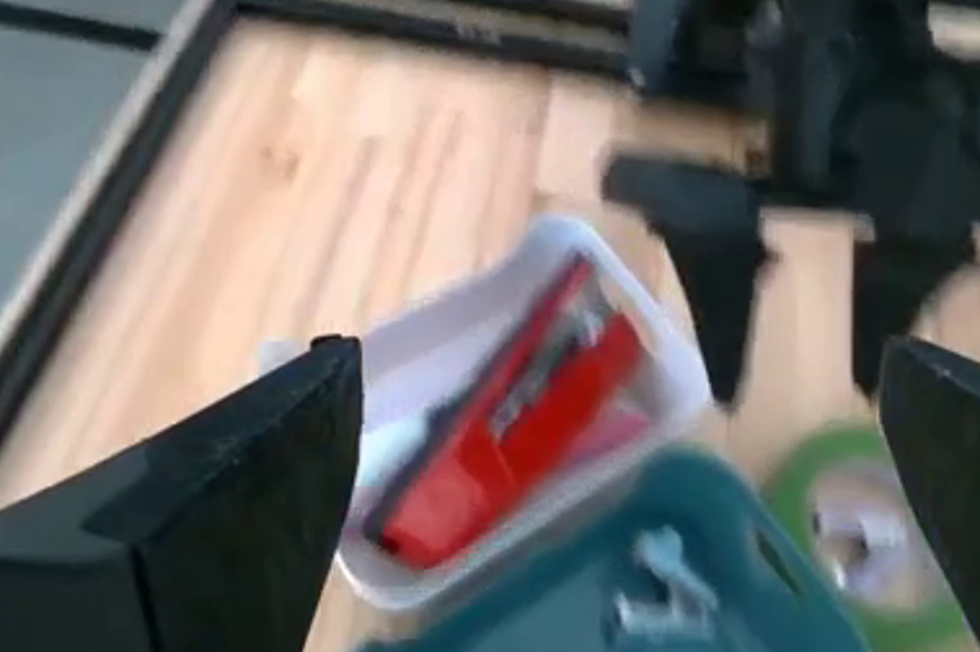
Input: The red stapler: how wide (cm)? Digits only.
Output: 5.6
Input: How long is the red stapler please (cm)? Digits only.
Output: 17.1
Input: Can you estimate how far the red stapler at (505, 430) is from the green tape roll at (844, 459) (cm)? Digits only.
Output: 20.1
